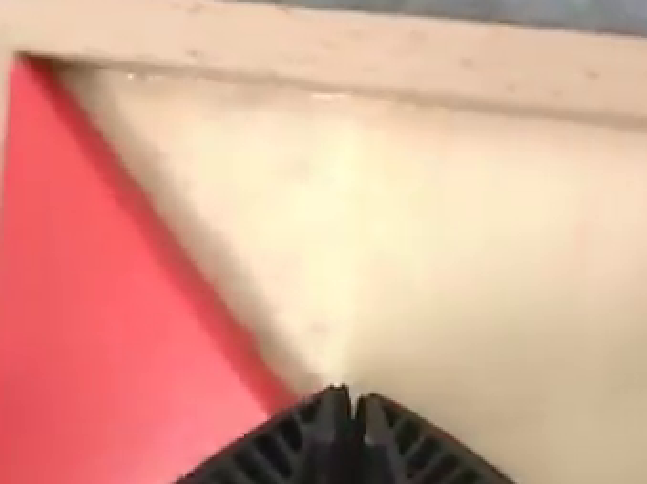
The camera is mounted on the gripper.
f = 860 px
(1) Estimate the camera's range to the spot at pixel (584, 425).
1: 4.6 inches
2: 2.2 inches
3: 1.5 inches
4: 3.2 inches
Solution: 1
(2) What's the depth to the spot at pixel (630, 31)?
1: 9.2 inches
2: 4.4 inches
3: 6.4 inches
4: 13.3 inches
Solution: 2
(3) Could you estimate how far the spot at pixel (520, 14) is from the camera?
1: 3.1 inches
2: 4.6 inches
Solution: 2
(4) The spot at pixel (520, 14) to the spot at pixel (630, 31), how far (inches)?
Solution: 0.6 inches
(5) Range to the spot at pixel (111, 164)?
1: 10.0 inches
2: 5.3 inches
3: 2.9 inches
4: 18.6 inches
Solution: 2
(6) From this vantage point, how far off is the spot at pixel (510, 132)?
1: 4.7 inches
2: 2.7 inches
3: 8.2 inches
Solution: 1
